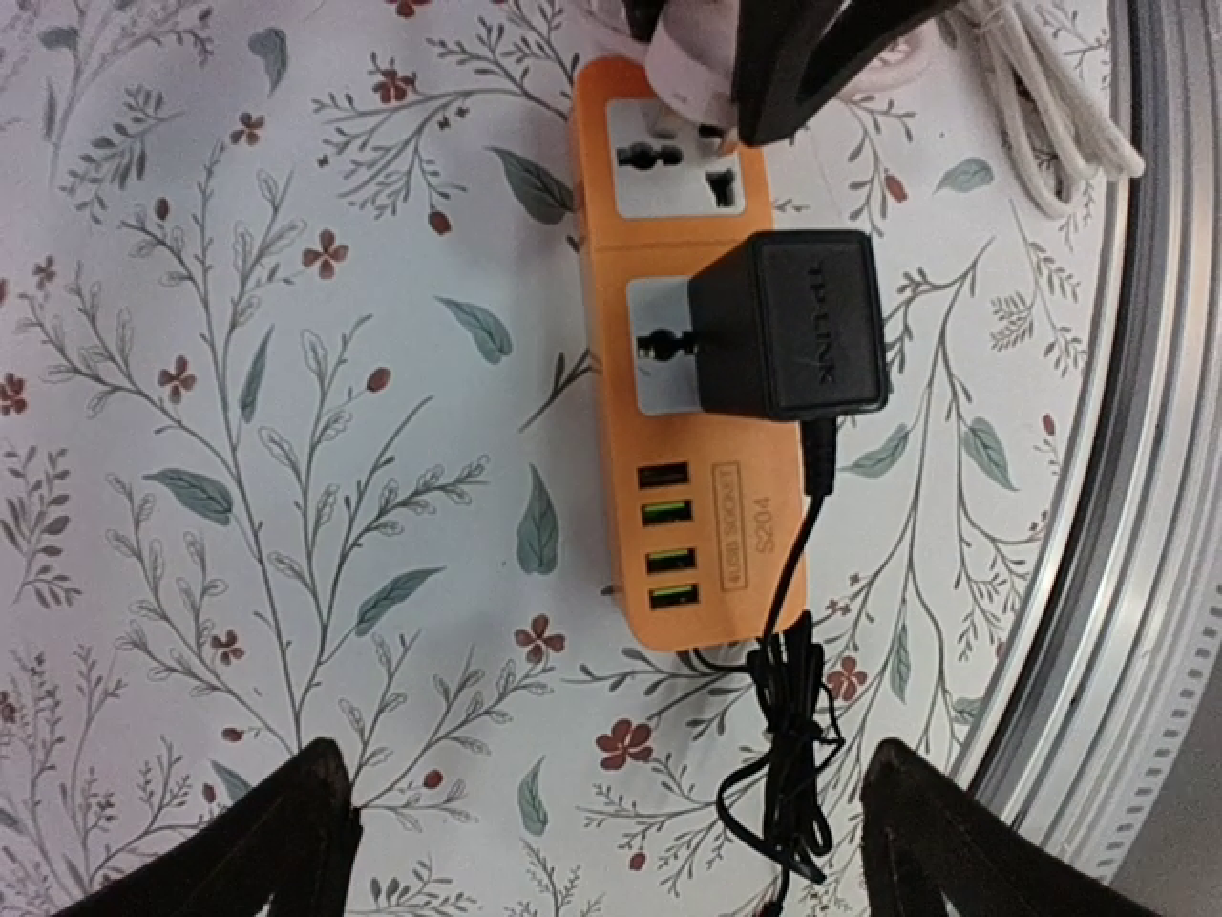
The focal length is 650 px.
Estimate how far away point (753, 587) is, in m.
0.163
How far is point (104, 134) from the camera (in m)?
0.164
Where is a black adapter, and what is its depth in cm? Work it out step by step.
Position in the image: (787, 310)
Edges: (777, 232), (797, 418)
Size in pixels = √((797 − 777)² + (418 − 232)²) = 187 px
Actual size ≈ 3.4 cm
Distance = focal length × actual size ÷ size in pixels = 650 × 3.4 ÷ 187 = 11.8 cm
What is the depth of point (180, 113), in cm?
16.7
